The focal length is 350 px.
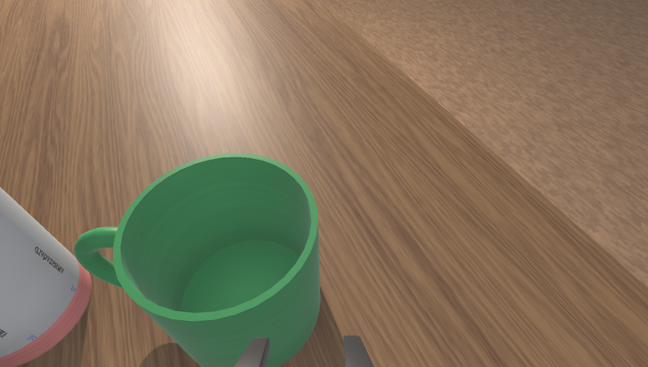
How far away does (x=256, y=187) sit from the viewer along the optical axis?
0.197 meters

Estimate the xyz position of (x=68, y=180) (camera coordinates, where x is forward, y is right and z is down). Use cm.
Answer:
(28.2, -20.8, -0.2)

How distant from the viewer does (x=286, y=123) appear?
12.97 inches

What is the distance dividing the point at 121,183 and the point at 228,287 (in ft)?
0.452

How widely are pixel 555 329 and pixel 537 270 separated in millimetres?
38

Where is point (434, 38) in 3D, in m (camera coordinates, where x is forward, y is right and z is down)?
(2.273, 0.728, -0.949)

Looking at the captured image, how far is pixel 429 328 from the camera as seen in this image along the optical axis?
20.3cm

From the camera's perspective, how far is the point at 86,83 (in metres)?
0.378

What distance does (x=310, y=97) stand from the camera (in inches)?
14.07

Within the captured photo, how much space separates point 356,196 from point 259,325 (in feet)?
0.481

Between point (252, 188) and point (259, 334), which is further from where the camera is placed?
point (252, 188)

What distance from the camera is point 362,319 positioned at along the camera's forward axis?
207 mm

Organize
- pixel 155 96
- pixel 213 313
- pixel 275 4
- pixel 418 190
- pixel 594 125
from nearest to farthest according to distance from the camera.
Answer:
1. pixel 213 313
2. pixel 418 190
3. pixel 155 96
4. pixel 275 4
5. pixel 594 125

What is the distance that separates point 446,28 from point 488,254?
2.509 m

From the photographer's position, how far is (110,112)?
34.3cm

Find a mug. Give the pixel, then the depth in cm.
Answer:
(219, 257), 23.0 cm

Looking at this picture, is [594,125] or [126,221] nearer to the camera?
[126,221]

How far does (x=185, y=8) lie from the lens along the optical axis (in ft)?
1.671
